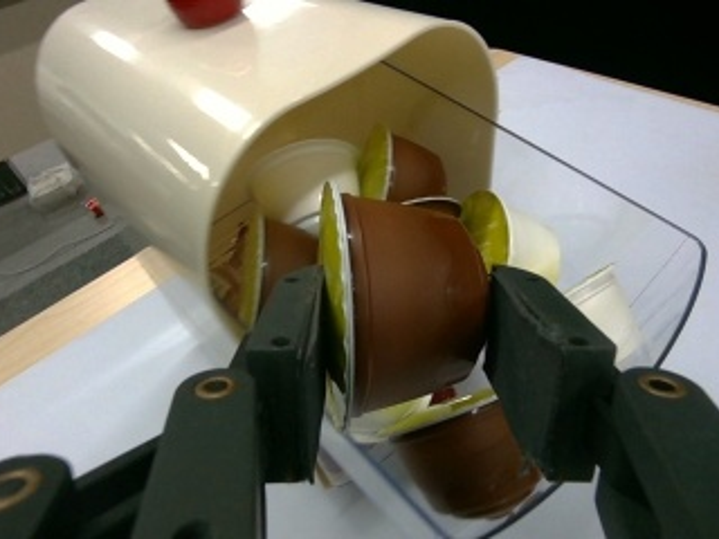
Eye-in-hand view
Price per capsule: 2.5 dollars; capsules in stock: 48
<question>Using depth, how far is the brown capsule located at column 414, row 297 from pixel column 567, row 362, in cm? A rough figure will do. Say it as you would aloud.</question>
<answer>Three centimetres</answer>
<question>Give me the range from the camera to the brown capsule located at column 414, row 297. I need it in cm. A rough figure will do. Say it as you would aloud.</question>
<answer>Nine centimetres</answer>
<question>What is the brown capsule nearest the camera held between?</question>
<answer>The two dark gripper fingers</answer>
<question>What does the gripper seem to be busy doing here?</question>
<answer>It seems to be picking up or placing a capsule at an open container of capsules.</answer>
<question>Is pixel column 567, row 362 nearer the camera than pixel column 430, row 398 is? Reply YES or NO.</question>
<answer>YES</answer>
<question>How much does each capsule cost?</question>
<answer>2.5 dollars</answer>
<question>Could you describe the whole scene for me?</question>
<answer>A dark two-fingered gripper holds a brown capsule with a yellow-green lid. Behind it, a glossy cream container with a clear front section holds more brown and whitish capsules. The container rests on a pale surface with a wooden edge, and a grey floor shows off to the left.</answer>
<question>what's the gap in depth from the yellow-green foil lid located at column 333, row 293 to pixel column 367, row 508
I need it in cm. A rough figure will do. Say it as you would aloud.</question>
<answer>Sixteen centimetres</answer>
